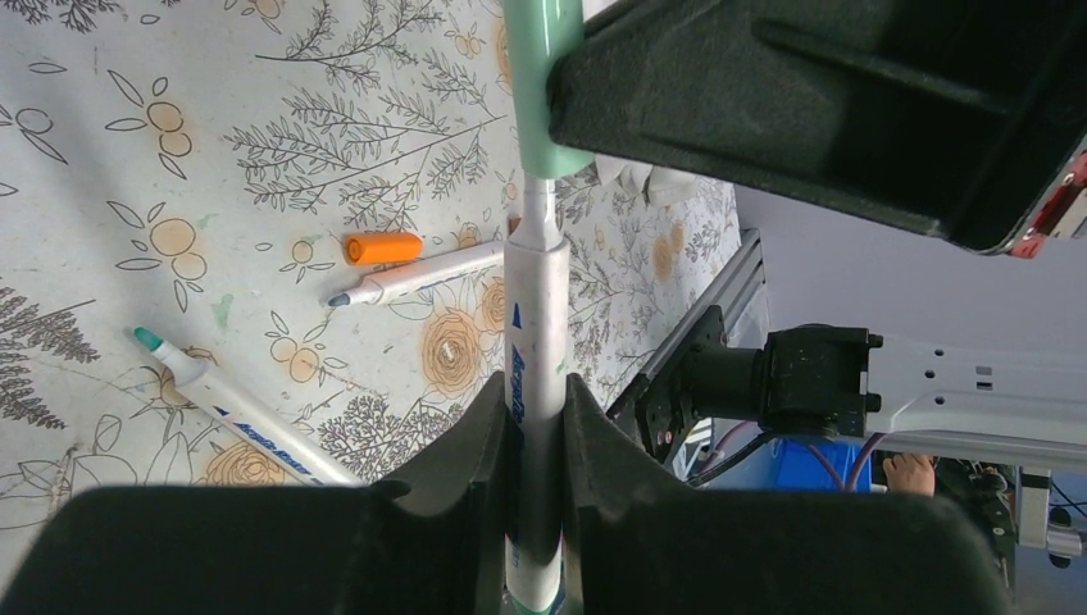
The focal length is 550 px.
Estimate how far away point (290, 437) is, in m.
0.19
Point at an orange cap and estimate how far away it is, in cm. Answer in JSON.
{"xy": [385, 245], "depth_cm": 22.3}
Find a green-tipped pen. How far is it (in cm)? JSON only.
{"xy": [213, 391], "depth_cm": 16.8}
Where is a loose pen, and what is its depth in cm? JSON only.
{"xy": [423, 272], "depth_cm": 24.0}
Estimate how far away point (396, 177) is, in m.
0.24
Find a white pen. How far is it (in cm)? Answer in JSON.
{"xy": [540, 308], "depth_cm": 10.1}
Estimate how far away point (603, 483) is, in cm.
7.6
